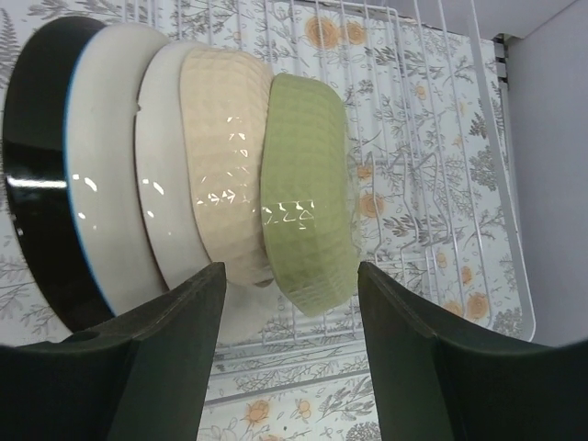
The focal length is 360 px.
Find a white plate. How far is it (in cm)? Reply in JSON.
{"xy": [113, 63], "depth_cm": 16.2}
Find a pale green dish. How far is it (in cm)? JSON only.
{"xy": [307, 204], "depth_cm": 17.3}
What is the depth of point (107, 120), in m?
0.15
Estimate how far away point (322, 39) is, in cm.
40.3
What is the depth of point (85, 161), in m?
0.14
